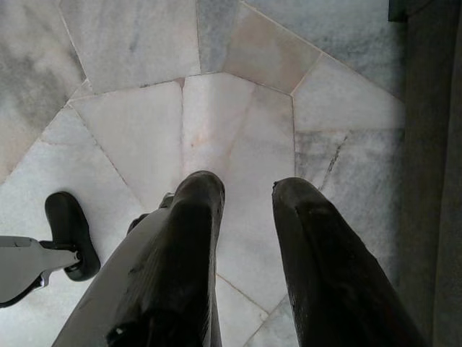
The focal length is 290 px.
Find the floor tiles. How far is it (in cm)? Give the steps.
Location: (130, 130)
Opposite edges: (111, 161), (182, 113)
Size in pixels = √((182 − 111)² + (161 − 113)²) = 86 px
True size ≈ 18.6 cm
Distance = focal length × true size / size in pixels = 290 × 18.6 / 86 = 62.7 cm
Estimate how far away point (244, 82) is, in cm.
63.6
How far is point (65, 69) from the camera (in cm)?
61.7
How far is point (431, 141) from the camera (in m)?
0.489
